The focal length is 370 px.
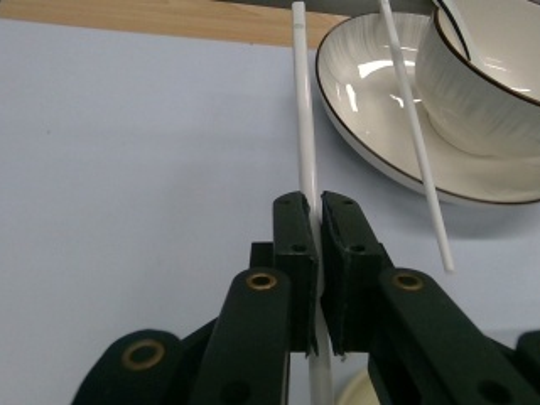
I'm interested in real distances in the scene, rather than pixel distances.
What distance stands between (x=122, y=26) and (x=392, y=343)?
0.332 meters

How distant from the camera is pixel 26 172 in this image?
192 mm

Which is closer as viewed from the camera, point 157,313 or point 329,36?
point 157,313

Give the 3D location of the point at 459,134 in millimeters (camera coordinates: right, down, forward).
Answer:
(109, -39, 208)

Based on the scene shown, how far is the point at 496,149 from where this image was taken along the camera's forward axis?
0.660 feet

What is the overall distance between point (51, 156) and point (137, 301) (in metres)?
0.098

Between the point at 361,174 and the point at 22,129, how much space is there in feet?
0.650

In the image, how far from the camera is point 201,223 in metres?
0.190

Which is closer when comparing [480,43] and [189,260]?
[189,260]

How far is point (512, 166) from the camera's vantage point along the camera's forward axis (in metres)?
0.230

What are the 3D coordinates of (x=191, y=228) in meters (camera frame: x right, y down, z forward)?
(-0.040, 0.013, 0.187)

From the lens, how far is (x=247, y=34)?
12.83 inches

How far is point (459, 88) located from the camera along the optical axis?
0.187 metres

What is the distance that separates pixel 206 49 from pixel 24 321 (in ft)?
0.689

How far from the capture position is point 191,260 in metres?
0.178

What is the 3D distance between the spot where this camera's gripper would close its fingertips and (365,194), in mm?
113

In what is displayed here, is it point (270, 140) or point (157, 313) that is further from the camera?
point (270, 140)

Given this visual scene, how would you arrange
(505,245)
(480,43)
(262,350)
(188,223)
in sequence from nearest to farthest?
(262,350)
(188,223)
(505,245)
(480,43)

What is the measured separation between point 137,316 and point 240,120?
0.436 ft

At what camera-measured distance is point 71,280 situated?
164mm

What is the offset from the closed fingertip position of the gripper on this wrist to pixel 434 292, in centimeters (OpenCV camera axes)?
(1.9, 0.9, -4.7)

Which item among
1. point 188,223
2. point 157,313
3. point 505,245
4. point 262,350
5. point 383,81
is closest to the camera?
point 262,350

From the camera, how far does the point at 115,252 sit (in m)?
0.175

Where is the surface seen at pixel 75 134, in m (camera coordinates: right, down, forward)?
(-0.112, -0.039, 0.211)

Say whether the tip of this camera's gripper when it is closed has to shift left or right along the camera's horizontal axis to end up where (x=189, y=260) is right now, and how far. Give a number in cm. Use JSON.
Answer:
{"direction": "left", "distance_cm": 5.0}

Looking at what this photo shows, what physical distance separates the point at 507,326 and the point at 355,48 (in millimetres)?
205

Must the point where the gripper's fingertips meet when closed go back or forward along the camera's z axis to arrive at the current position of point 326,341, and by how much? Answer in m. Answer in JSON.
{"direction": "back", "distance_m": 0.023}
